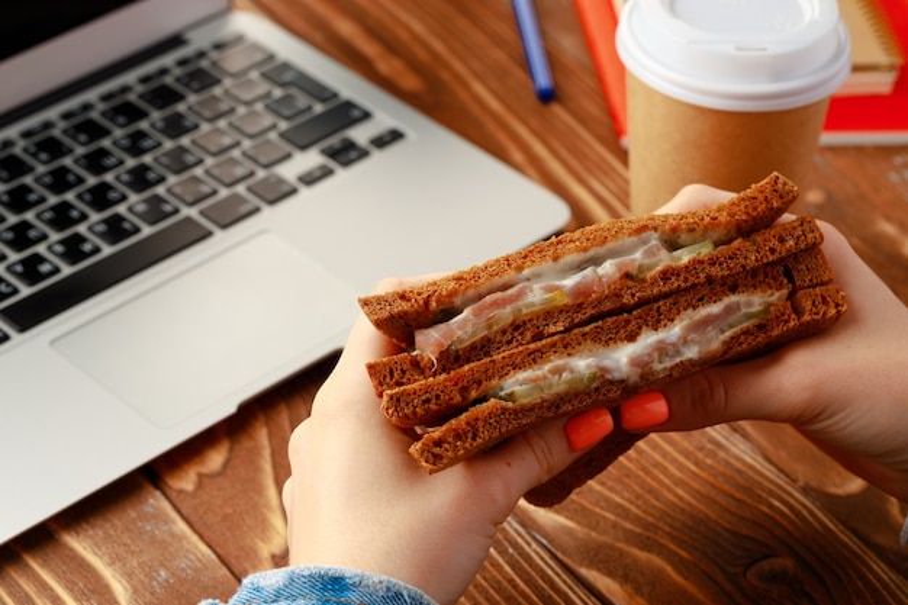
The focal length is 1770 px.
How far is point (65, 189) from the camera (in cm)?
65.5
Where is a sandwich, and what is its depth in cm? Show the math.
Position in the image: (596, 322)
Edges: (383, 396), (818, 248)
Size in pixels = √((818 - 383)² + (396 - 248)²) = 459 px
Actual size ≈ 12.7 cm
Distance from the camera = focal length · actual size / size in pixels = 1770 · 12.7 / 459 = 49.0 cm
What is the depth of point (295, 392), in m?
0.592
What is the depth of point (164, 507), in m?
0.558
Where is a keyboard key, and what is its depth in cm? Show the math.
Position in the image: (325, 125)
Edges: (286, 140), (364, 109)
Size in pixels = √((364 - 286)² + (140 - 109)²) = 84 px
Actual size ≈ 3.2 cm
Distance from the camera = focal length · actual size / size in pixels = 1770 · 3.2 / 84 = 67.4 cm
